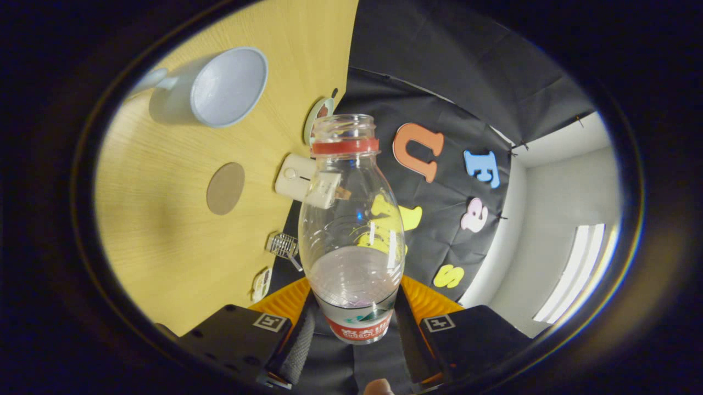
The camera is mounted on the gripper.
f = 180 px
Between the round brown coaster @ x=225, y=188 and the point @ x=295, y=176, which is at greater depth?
The point @ x=295, y=176
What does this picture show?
A gripper holds a clear plastic bottle with a red ring at its neck beside a light wooden table, with colorful letters on a dark cloth behind it.
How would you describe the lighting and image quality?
The scene is brightly lit and fairly clear, with fisheye distortion and dark edges.
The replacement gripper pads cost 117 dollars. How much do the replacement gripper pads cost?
117 dollars
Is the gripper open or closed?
Closed around a bottle
